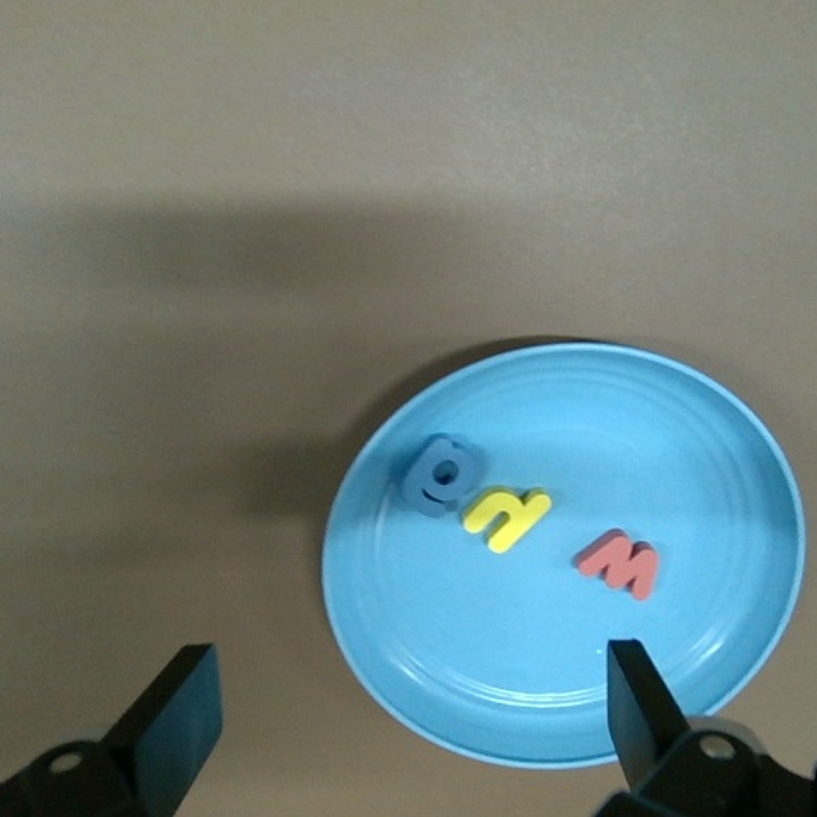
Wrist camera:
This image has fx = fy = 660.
Check the distance from my fingertips to the blue plate at column 479, row 645. In cm, please.
roughly 14.3 centimetres
